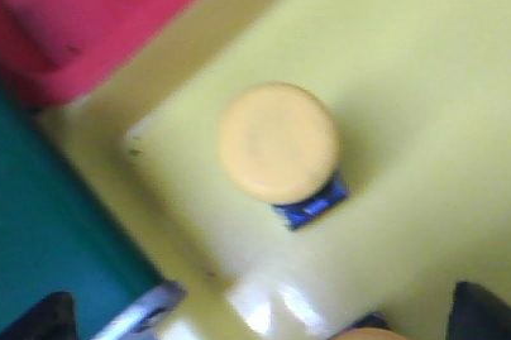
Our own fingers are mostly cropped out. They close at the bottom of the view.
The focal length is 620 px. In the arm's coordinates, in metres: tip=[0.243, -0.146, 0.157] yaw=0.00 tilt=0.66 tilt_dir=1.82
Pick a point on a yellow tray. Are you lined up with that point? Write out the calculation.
Yellow tray: at (476, 23)
Where the gripper would land, going straight down: (319, 338)
Gap right in the image ~ 0.064 m
Gap up in the image ~ 0.128 m
Image right, in the arm's axes = (cos(yaw), sin(yaw)) = (cos(0.00), sin(0.00)) = (1.000, 0.000)
Image up, in the arm's axes = (-sin(yaw), cos(yaw)) = (0.000, 1.000)
Move = gap right * image right + gap up * image up = 0.064 * (1.000, 0.000) + 0.128 * (0.000, 1.000) = (0.064, 0.128) m
Target = tip + move = (0.243, -0.146) + (0.064, 0.128) = (0.307, -0.018) m
Distance to move = sqrt(0.064**2 + 0.128**2) = 0.143 m
Lined up (within 0.02 m)? 0.143 >= 0.02, so no
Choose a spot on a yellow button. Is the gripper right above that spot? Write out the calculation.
Yellow button: at (280, 143)
Where the gripper would land, going straight down: (319, 338)
Gap right in the image ~ -0.009 m
Gap up in the image ~ 0.058 m
Image right, in the arm's axes = (cos(yaw), sin(yaw)) = (cos(0.00), sin(0.00)) = (1.000, 0.000)
Image up, in the arm's axes = (-sin(yaw), cos(yaw)) = (0.000, 1.000)
Move = gap right * image right + gap up * image up = -0.009 * (1.000, 0.000) + 0.058 * (0.000, 1.000) = (-0.009, 0.058) m
Target = tip + move = (0.243, -0.146) + (-0.009, 0.058) = (0.234, -0.088) m
Distance to move = sqrt((-0.009)**2 + 0.058**2) = 0.059 m
Lined up (within 0.02 m)? 0.059 >= 0.02, so no
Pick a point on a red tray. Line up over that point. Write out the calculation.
Red tray: at (55, 15)
Where the gripper would land, going straight down: (319, 338)
Gap right in the image ~ -0.126 m
Gap up in the image ~ 0.151 m
Image right, in the arm's axes = (cos(yaw), sin(yaw)) = (cos(0.00), sin(0.00)) = (1.000, 0.000)
Image up, in the arm's axes = (-sin(yaw), cos(yaw)) = (0.000, 1.000)
Move = gap right * image right + gap up * image up = -0.126 * (1.000, 0.000) + 0.151 * (0.000, 1.000) = (-0.126, 0.151) m
Target = tip + move = (0.243, -0.146) + (-0.126, 0.151) = (0.117, 0.005) m
Distance to move = sqrt((-0.126)**2 + 0.151**2) = 0.197 m
Lined up before moving (within 0.02 m)? 0.197 >= 0.02, so no
